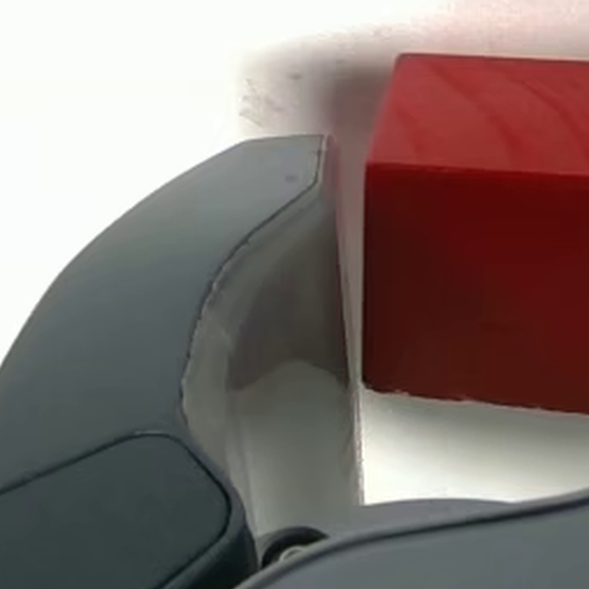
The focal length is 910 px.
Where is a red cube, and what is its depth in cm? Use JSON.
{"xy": [511, 265], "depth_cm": 12.1}
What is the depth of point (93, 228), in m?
0.18
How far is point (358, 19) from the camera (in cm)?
15.0
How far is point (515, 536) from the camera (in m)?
0.06
